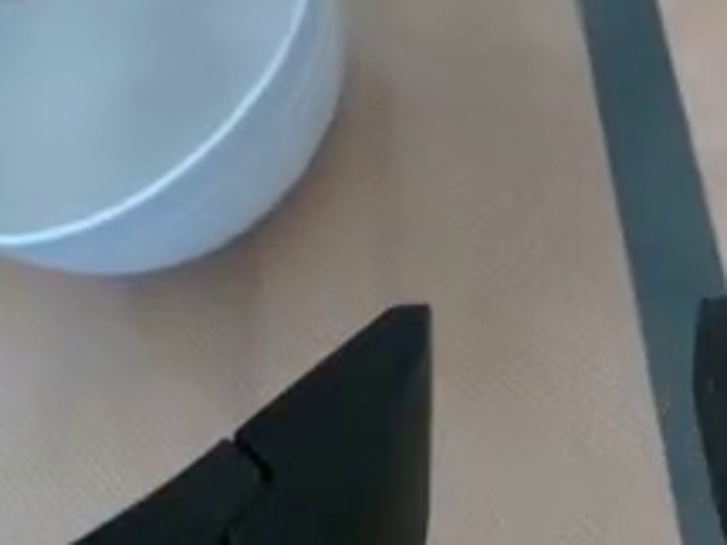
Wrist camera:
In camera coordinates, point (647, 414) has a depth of 28.5 centimetres.
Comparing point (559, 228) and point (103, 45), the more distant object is point (103, 45).
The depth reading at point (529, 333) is 30.9 centimetres.
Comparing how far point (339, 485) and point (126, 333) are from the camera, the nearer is point (339, 485).
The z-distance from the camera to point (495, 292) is 32.0 centimetres.
